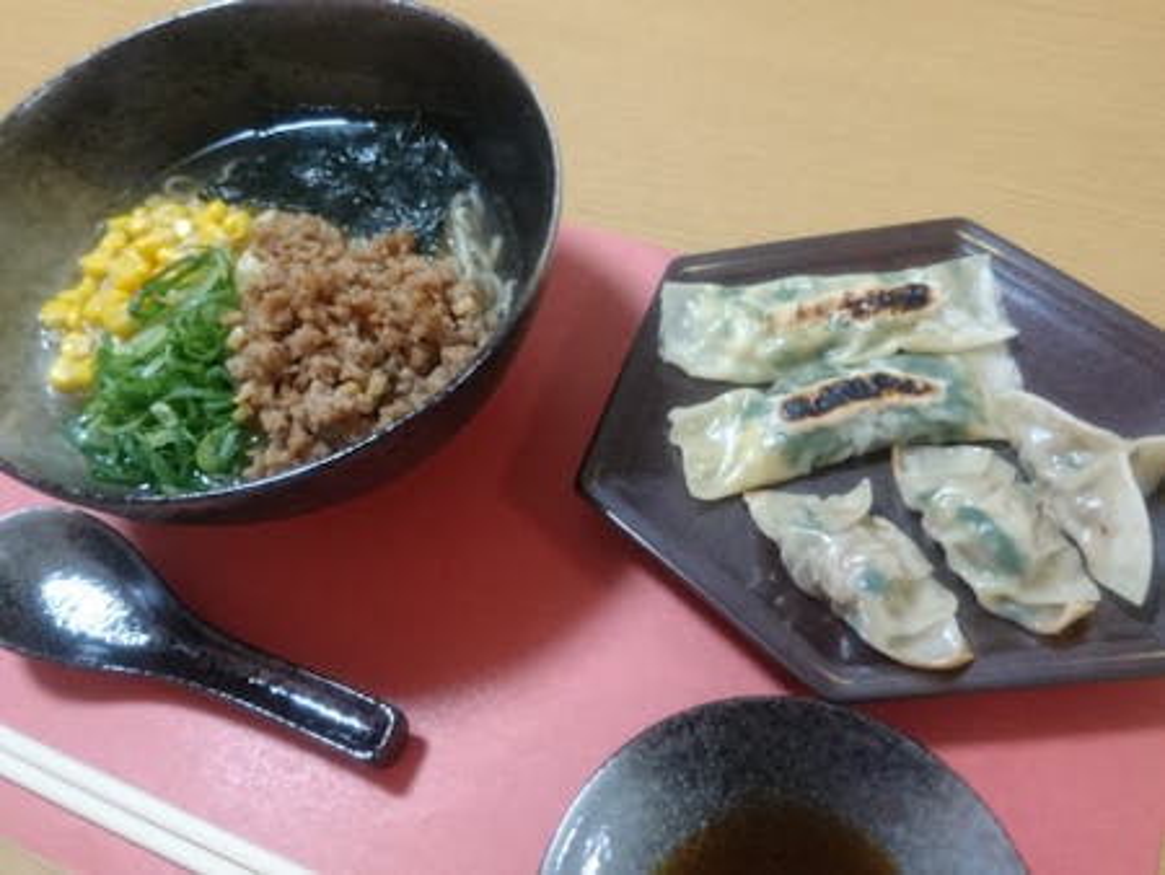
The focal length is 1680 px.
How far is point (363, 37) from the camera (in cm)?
53.1
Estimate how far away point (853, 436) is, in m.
0.481
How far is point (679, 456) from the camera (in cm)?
48.2
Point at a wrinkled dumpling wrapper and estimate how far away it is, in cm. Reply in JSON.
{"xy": [829, 319], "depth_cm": 50.5}
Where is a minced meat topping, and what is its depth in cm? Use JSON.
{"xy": [343, 335], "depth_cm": 47.8}
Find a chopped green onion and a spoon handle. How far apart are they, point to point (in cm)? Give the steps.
Chopped green onion: pixel (169, 387), depth ≈ 48.5 cm
Spoon handle: pixel (288, 695), depth ≈ 44.8 cm
Offset in the image plane ≈ 9.3 cm
Depth offset = 48.5 − 44.8 = 3.7 cm
Distance = √(offset in the image plane² + depth offset²) = √(9.3² + 3.7²) = 10.0 cm
